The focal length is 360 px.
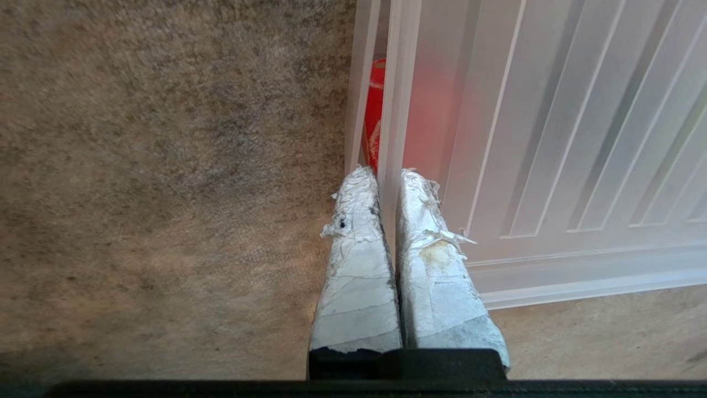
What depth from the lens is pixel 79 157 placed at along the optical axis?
0.665 feet

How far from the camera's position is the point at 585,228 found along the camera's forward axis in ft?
0.855

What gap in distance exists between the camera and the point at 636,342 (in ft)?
1.670

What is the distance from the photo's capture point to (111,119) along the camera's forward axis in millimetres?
193

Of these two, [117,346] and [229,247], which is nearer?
[229,247]

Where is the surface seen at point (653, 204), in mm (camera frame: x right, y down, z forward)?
(220, 2, 258)

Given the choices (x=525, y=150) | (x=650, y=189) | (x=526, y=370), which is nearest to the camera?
(x=525, y=150)

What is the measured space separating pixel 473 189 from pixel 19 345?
1.261ft

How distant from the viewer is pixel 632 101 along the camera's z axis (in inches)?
8.18

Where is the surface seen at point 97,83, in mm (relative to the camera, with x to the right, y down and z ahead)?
(-132, -61, 180)

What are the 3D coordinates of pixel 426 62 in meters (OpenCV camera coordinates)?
(0.036, -0.069, 0.175)

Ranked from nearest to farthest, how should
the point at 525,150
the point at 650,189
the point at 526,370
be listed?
the point at 525,150
the point at 650,189
the point at 526,370

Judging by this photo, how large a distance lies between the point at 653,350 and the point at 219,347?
634 mm

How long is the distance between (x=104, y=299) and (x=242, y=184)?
160mm

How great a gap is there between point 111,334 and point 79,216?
0.135 m

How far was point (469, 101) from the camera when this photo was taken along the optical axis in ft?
0.630

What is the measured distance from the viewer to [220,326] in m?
0.320

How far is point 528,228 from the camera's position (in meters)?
0.248

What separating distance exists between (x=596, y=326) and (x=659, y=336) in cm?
15.0

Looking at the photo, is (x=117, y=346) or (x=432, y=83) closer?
(x=432, y=83)

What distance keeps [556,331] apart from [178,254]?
44.2 cm

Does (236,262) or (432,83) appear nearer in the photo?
(432,83)

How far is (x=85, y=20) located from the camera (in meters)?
0.163
